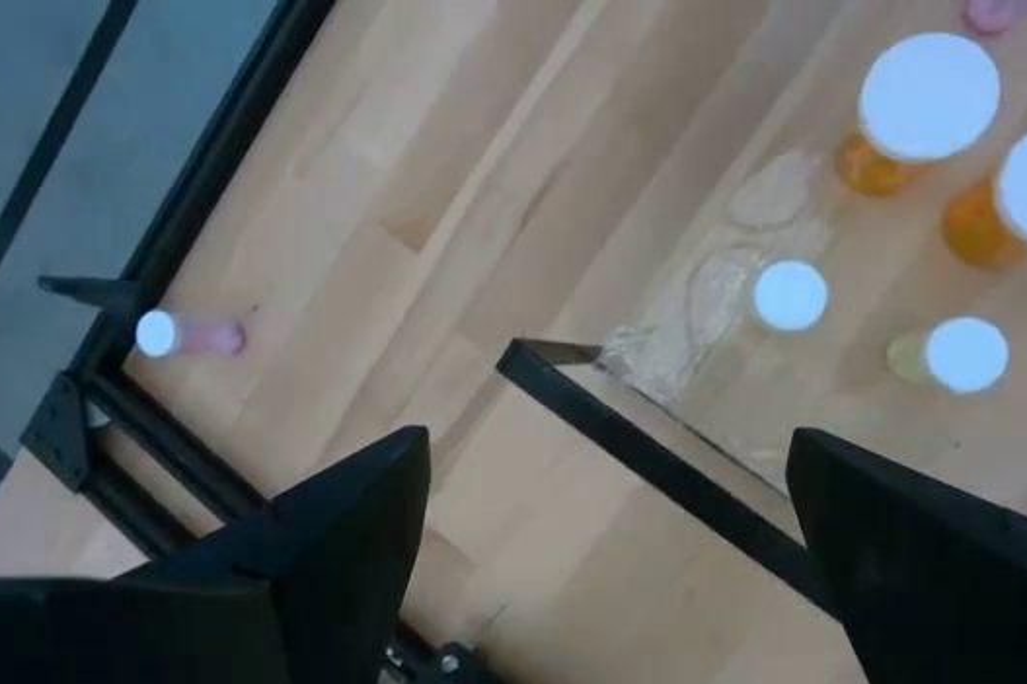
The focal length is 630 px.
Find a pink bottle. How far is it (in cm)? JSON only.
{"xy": [174, 334], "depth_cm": 36.0}
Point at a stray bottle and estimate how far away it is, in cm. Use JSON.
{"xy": [930, 84], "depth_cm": 22.6}
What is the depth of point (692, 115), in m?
0.35
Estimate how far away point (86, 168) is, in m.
1.45
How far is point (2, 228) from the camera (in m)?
1.50
